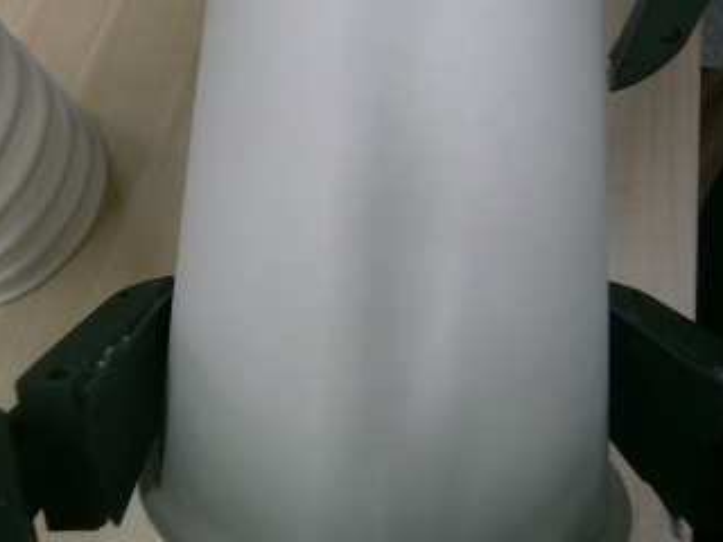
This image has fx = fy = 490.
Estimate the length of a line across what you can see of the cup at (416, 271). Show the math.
Actual size ≈ 6.3 cm
Endpoints: (177, 271), (606, 271)
Apparent size = 606 - 177 = 429 px
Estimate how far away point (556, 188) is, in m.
0.062
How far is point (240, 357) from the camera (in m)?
0.064
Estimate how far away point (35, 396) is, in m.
0.062
